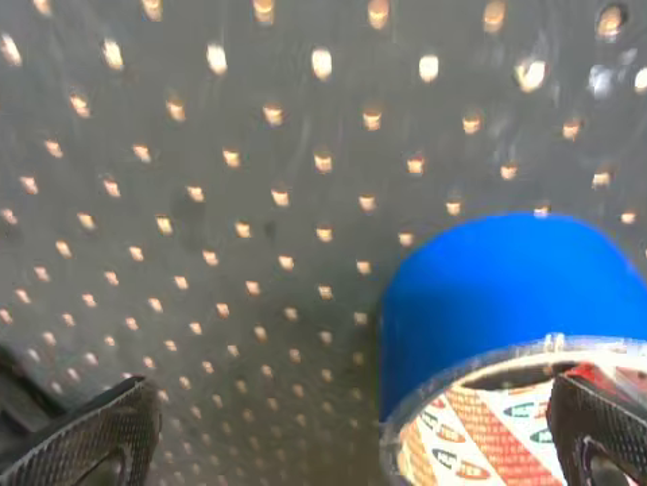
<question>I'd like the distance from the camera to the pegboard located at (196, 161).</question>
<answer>The depth is 12.7 centimeters.</answer>
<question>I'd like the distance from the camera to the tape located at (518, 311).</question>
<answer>The depth is 10.3 centimeters.</answer>
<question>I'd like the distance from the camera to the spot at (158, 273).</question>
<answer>The depth is 15.6 centimeters.</answer>
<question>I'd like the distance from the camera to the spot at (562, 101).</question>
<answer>The depth is 10.7 centimeters.</answer>
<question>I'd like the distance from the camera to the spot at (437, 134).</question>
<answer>The depth is 11.5 centimeters.</answer>
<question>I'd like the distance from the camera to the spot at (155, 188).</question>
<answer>The depth is 13.4 centimeters.</answer>
